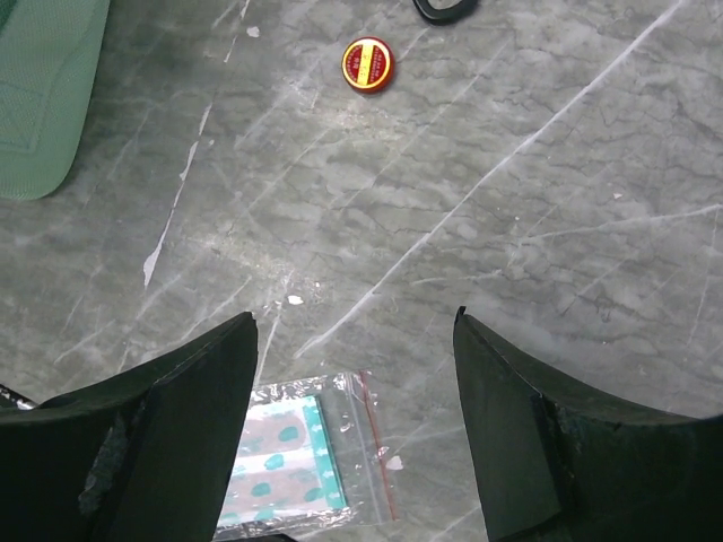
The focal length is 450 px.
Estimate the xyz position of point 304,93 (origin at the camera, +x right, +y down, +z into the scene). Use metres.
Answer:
(-0.034, -0.091, 0.230)

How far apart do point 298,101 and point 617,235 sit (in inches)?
6.85

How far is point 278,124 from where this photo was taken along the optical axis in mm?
233

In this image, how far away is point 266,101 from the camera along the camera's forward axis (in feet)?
0.764

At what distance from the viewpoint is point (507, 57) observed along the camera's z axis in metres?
0.214

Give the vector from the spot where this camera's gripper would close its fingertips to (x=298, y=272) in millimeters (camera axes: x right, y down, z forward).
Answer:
(-33, -16, 92)

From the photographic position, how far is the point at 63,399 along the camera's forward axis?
80 mm

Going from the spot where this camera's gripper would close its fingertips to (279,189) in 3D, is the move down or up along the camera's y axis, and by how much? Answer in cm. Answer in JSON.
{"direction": "up", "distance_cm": 6.1}

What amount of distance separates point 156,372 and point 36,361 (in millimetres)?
243

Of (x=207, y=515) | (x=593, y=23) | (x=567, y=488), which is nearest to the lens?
(x=567, y=488)

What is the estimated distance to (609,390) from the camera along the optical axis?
0.737 feet

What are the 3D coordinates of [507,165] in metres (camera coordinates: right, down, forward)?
(0.068, -0.051, 0.219)

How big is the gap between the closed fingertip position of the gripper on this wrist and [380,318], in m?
0.089

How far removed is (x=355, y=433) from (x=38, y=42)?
242 millimetres

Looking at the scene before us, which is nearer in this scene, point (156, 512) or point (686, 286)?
point (156, 512)

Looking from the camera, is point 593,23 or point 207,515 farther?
point 593,23

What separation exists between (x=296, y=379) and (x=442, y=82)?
0.573 feet

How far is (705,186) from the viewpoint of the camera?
208 millimetres

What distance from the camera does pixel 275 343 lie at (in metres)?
0.247

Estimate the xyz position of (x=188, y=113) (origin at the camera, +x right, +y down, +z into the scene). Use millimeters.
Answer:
(-99, -84, 240)

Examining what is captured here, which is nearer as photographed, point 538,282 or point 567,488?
point 567,488

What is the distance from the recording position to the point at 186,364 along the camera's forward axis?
3.83 inches

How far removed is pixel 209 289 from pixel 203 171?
0.066m

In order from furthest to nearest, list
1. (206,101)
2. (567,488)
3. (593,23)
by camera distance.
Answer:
(206,101), (593,23), (567,488)

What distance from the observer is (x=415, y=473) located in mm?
244

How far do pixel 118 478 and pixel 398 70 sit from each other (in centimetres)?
20.9

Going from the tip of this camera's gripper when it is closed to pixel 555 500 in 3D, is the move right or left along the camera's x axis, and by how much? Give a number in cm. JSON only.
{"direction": "right", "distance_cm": 3.3}
